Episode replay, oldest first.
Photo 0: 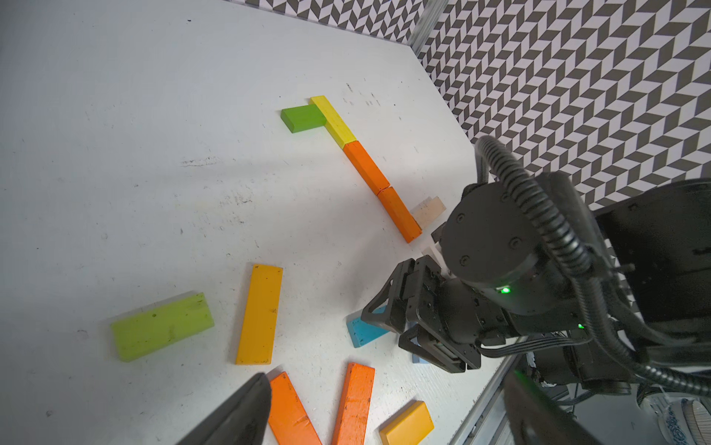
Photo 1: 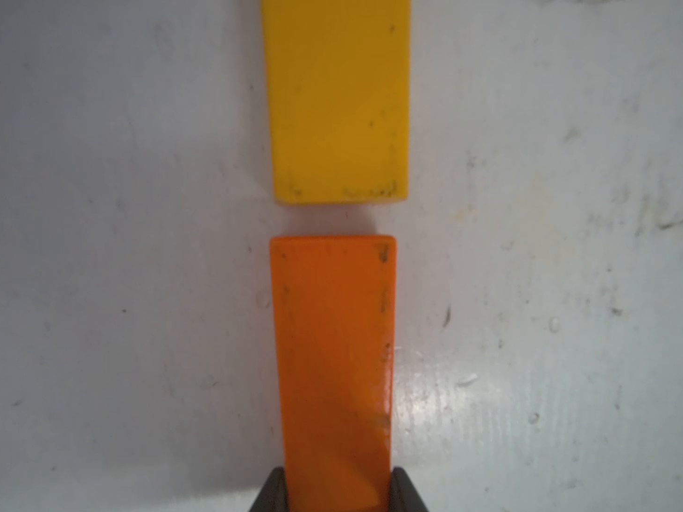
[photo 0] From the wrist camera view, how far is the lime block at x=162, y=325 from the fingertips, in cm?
Close to 20.7 cm.
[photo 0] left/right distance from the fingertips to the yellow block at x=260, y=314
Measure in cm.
About 11.2 cm to the left.
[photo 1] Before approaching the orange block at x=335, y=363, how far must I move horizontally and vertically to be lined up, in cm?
0.4 cm to the right and 4.2 cm up.
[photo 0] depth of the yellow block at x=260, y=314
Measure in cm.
Depth: 24.3 cm.
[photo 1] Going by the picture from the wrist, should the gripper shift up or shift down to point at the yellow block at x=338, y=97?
Up, in the image.
